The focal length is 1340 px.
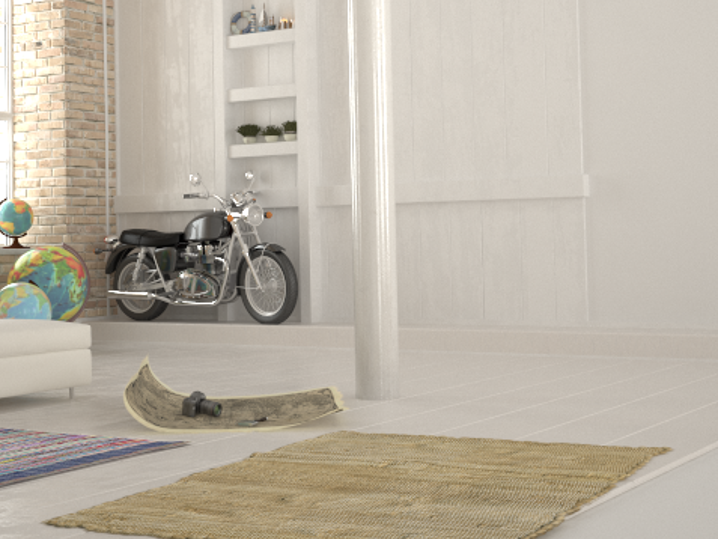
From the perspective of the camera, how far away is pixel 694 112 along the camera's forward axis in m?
9.74

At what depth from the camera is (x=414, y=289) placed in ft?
35.9

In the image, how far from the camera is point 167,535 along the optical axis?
3.98 meters

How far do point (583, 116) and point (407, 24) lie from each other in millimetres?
1713

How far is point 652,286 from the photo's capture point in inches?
392

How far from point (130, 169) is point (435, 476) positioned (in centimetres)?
810

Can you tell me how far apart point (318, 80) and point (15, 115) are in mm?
2965

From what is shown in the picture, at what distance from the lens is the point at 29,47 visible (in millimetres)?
12118

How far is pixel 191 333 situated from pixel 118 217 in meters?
1.71

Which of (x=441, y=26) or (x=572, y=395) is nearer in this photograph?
(x=572, y=395)

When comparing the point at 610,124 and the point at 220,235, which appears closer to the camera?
the point at 610,124

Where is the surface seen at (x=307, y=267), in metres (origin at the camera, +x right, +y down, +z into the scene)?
(-0.43, -0.02, 11.27)

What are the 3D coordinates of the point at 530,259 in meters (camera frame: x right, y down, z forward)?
(1.32, -0.08, 10.42)

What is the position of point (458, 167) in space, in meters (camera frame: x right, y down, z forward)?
(0.79, -0.81, 10.71)

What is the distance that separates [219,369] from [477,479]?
4.55 metres

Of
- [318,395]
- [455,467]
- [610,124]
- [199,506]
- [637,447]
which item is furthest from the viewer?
[610,124]

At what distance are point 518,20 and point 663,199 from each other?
1.80 m

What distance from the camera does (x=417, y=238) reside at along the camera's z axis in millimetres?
10917

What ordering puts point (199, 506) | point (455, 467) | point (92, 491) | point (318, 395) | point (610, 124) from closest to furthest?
point (199, 506)
point (92, 491)
point (455, 467)
point (318, 395)
point (610, 124)

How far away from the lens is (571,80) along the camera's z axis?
10.2 meters

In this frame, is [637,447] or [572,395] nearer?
[637,447]

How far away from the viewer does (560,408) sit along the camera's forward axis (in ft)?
22.3

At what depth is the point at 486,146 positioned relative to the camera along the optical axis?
1057 centimetres
